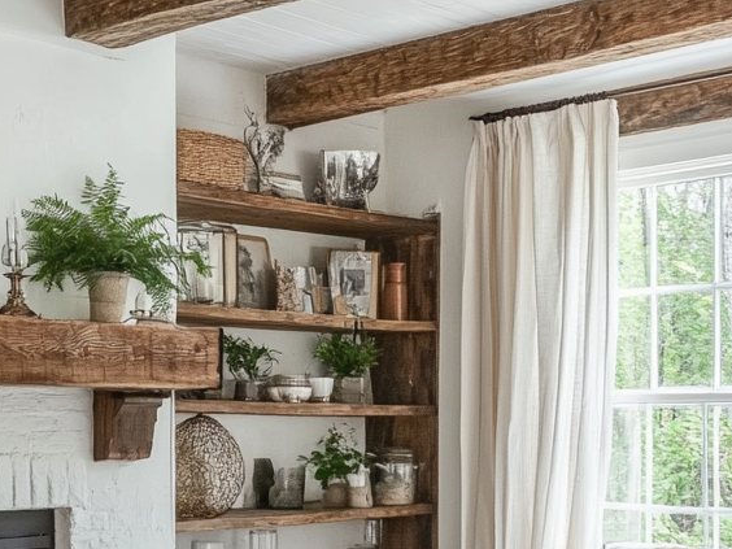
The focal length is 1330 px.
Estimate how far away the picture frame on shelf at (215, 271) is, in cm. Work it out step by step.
Edge pixels: (208, 222), (208, 304)
True size ≈ 27.1 cm
Size in pixels = 304 - 222 = 82 px
Distance = focal length · true size / size in pixels = 1330 · 27.1 / 82 = 439.5 cm
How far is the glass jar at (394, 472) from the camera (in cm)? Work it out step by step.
Edge pixels: (394, 446), (394, 505)
True size ≈ 22.0 cm
Size in pixels = 505 - 446 = 59 px
Distance = focal length · true size / size in pixels = 1330 · 22.0 / 59 = 495.9 cm
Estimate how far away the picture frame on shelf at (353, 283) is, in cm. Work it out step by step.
Edge pixels: (353, 249), (353, 316)
True size ≈ 24.7 cm
Size in pixels = 316 - 249 = 67 px
Distance = focal length · true size / size in pixels = 1330 · 24.7 / 67 = 490.3 cm
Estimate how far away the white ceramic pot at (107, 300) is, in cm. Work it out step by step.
Edge pixels: (109, 271), (109, 323)
True size ≈ 14.6 cm
Size in pixels = 323 - 271 = 52 px
Distance = focal length · true size / size in pixels = 1330 · 14.6 / 52 = 373.4 cm
